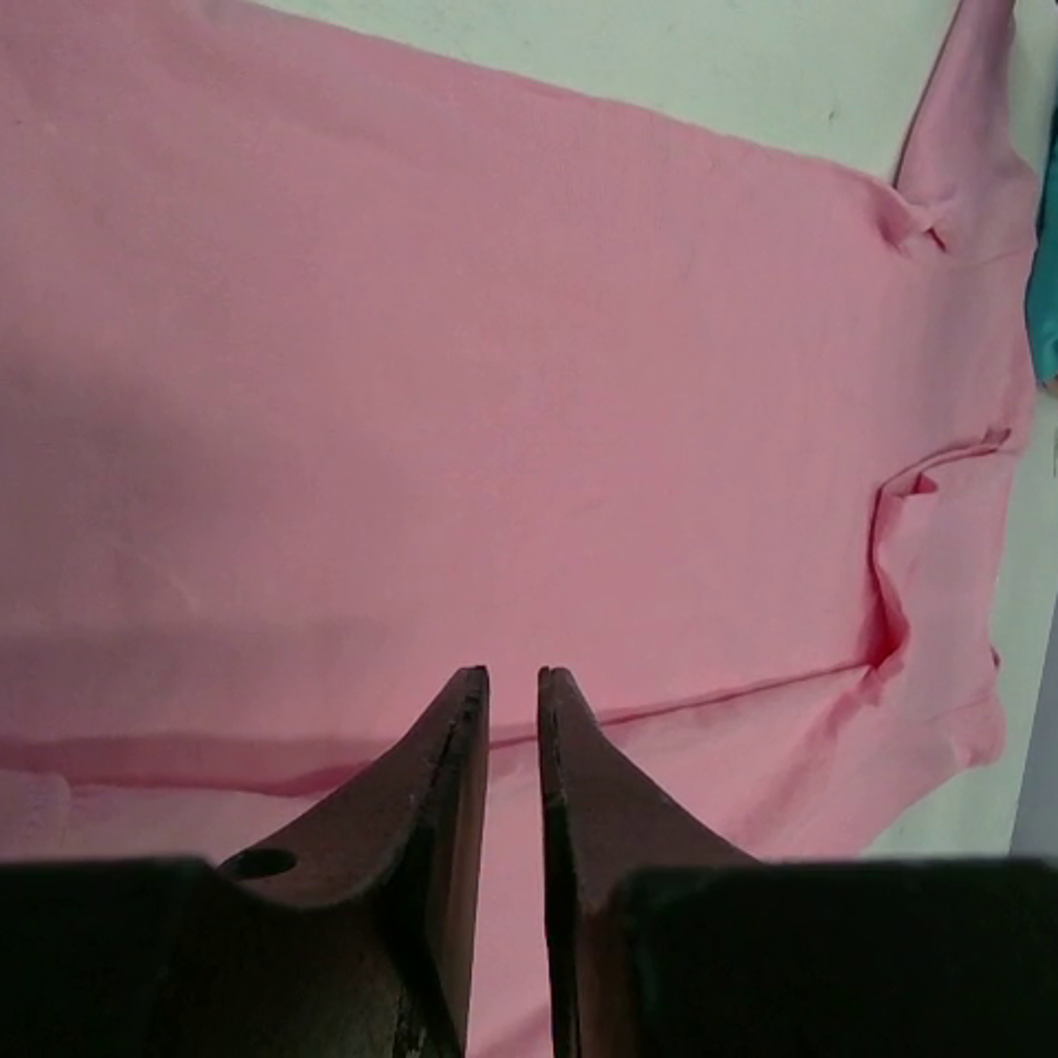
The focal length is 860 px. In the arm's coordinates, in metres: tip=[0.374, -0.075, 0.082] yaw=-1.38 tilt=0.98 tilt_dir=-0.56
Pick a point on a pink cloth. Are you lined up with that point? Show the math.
Pink cloth: pixel (307, 369)
Spot straight below the gripper: (296, 598)
Gap right in the picture ≈ 0.005 m
Gap up in the picture ≈ 0.052 m
Picture right, in the arm's axes = (cos(yaw), sin(yaw)) = (cos(-1.38), sin(-1.38)) = (0.190, -0.982)
Picture up, in the arm's axes = (-sin(yaw), cos(yaw)) = (0.982, 0.190)
Move = gap right × picture right + gap up × picture up = 0.005 × (0.190, -0.982) + 0.052 × (0.982, 0.190) = (0.052, 0.005) m
Target = tip + move = (0.374, -0.075) + (0.052, 0.005) = (0.426, -0.070) m
Distance to move = √(0.052² + 0.005²) = 0.052 m
Lined up (within 0.02 m)? 0.052 ≥ 0.02, so no
